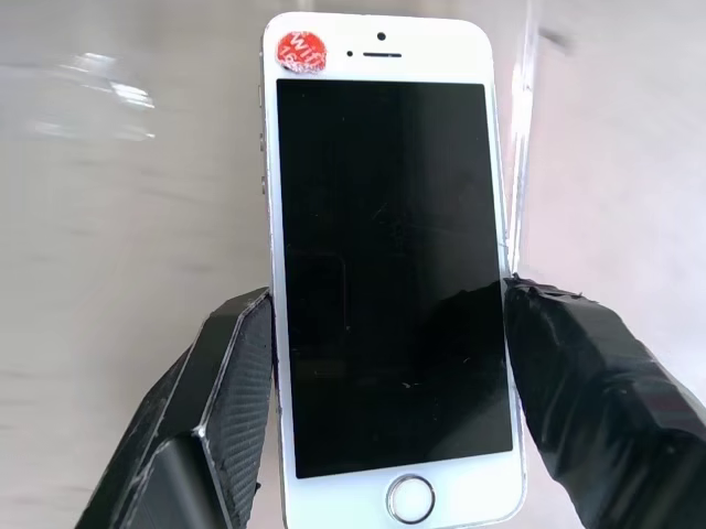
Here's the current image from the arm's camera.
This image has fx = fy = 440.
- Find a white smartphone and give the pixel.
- (385, 274)
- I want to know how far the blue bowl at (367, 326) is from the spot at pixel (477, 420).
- blue bowl not found
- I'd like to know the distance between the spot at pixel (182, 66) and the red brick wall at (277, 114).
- not in frame
